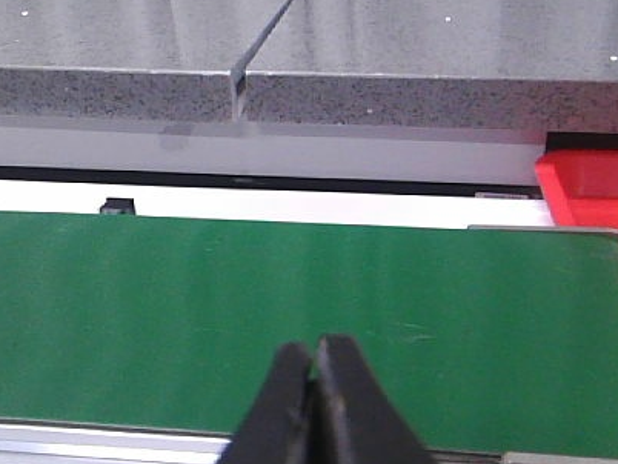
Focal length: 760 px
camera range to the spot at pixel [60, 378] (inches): 11
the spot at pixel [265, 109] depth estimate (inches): 21
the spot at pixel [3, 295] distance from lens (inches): 13
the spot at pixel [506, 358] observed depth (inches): 12
